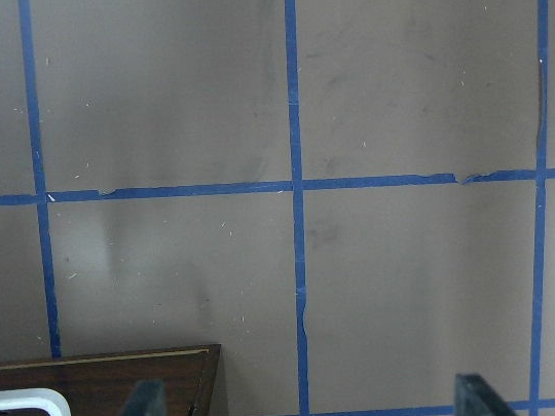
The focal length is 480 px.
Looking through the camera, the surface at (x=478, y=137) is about 46.3 centimetres away.
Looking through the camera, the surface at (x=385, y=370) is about 48.5 centimetres away.
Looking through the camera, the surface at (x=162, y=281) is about 46.4 centimetres away.
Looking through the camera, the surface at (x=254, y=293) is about 47.0 centimetres away.
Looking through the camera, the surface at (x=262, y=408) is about 48.4 centimetres away.
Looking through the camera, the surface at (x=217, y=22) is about 44.0 centimetres away.
